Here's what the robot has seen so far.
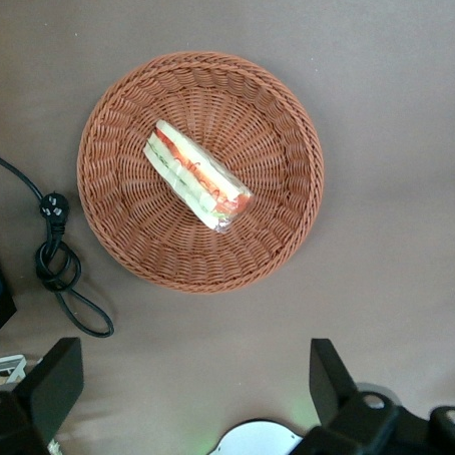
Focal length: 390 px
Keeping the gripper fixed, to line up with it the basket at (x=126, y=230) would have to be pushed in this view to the right.
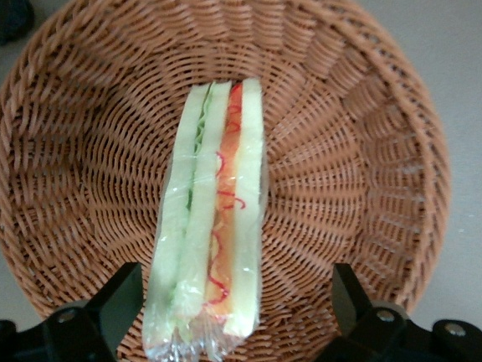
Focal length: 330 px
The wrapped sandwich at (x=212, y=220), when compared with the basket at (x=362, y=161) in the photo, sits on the left.
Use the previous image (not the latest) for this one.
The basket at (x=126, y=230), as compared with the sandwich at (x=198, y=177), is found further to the left in the image.
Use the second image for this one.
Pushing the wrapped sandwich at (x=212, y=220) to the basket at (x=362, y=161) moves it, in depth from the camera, farther
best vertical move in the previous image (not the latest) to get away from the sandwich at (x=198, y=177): down
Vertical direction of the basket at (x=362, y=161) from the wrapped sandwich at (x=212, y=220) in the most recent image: up
